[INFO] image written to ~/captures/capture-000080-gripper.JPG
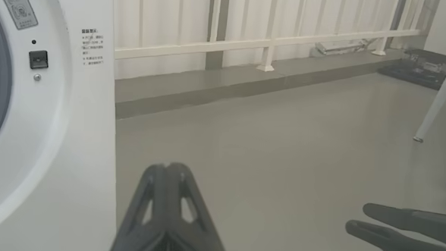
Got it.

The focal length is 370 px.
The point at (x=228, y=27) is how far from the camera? The estimated depth of the point at (x=228, y=27) from the camera is 160 centimeters.
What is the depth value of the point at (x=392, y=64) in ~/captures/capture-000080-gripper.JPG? Looking through the camera, the point at (x=392, y=64) in ~/captures/capture-000080-gripper.JPG is about 216 centimeters away.
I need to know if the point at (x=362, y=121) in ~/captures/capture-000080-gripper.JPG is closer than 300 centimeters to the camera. Yes.
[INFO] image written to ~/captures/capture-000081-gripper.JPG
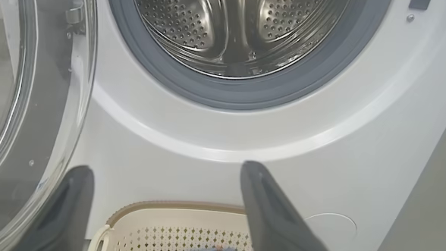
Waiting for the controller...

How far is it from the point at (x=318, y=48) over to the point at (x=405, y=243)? From the point at (x=318, y=48) to the point at (x=405, y=243) it is 46 centimeters.
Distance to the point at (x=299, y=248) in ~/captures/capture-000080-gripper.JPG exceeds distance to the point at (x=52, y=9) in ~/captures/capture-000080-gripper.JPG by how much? Relative to the point at (x=52, y=9) in ~/captures/capture-000080-gripper.JPG, the point at (x=299, y=248) in ~/captures/capture-000080-gripper.JPG is further back by 46 centimeters.
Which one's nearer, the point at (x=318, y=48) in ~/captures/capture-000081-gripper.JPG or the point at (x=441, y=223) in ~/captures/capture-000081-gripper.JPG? Of the point at (x=318, y=48) in ~/captures/capture-000081-gripper.JPG and the point at (x=441, y=223) in ~/captures/capture-000081-gripper.JPG, the camera is closer to the point at (x=318, y=48) in ~/captures/capture-000081-gripper.JPG.
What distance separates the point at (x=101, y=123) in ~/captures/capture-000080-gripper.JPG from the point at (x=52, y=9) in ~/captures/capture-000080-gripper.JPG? From the point at (x=101, y=123) in ~/captures/capture-000080-gripper.JPG to the point at (x=52, y=9) in ~/captures/capture-000080-gripper.JPG it is 16 centimeters.
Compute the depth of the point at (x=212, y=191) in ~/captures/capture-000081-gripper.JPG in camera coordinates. In camera coordinates, the point at (x=212, y=191) in ~/captures/capture-000081-gripper.JPG has a depth of 58 centimeters.
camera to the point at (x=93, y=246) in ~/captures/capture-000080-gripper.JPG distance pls From the lens, the point at (x=93, y=246) in ~/captures/capture-000080-gripper.JPG is about 58 centimeters away.
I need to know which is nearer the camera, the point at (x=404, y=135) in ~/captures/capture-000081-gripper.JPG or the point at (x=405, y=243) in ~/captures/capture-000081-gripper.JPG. Comparing how far the point at (x=404, y=135) in ~/captures/capture-000081-gripper.JPG and the point at (x=405, y=243) in ~/captures/capture-000081-gripper.JPG are from the camera, the nearer is the point at (x=404, y=135) in ~/captures/capture-000081-gripper.JPG.
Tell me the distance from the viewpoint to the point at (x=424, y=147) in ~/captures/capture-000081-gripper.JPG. The point at (x=424, y=147) in ~/captures/capture-000081-gripper.JPG sits 55 centimeters from the camera.
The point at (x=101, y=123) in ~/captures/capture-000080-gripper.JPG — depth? The point at (x=101, y=123) in ~/captures/capture-000080-gripper.JPG is at a depth of 50 centimeters.
